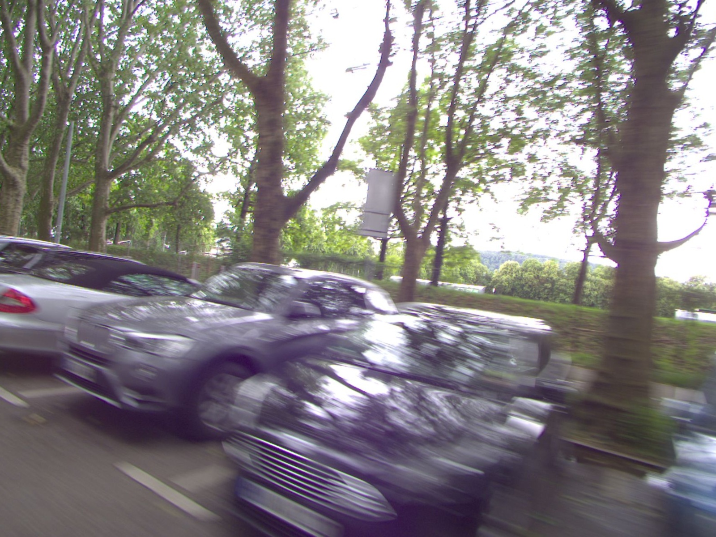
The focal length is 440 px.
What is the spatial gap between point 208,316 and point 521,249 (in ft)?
96.7

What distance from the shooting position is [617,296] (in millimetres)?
5991

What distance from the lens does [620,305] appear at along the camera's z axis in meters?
5.92

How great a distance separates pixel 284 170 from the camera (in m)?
9.64

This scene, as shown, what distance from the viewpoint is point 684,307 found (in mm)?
12217

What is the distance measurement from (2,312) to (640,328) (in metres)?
7.58

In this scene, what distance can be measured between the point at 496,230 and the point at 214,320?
24.4 meters

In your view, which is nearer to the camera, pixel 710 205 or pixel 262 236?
pixel 262 236

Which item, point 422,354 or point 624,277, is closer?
point 422,354

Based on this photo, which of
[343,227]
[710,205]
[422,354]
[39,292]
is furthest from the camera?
[343,227]

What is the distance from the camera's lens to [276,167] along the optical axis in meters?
9.43

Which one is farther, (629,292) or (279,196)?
(279,196)

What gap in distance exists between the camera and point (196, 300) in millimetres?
4758

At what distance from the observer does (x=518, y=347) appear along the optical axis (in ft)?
10.7

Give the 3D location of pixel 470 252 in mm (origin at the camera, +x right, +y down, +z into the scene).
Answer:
(6008, -844, 23692)

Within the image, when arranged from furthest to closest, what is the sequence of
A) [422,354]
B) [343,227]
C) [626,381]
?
[343,227], [626,381], [422,354]

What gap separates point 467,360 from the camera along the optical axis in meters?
5.00

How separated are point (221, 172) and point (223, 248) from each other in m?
16.8

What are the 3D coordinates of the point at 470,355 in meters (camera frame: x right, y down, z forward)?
(1.29, 0.96, 5.03)

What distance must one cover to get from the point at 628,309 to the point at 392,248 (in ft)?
83.8

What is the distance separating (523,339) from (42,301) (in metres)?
5.06

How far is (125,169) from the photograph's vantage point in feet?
92.7

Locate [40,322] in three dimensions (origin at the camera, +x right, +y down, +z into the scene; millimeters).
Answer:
(-3551, 581, 4910)
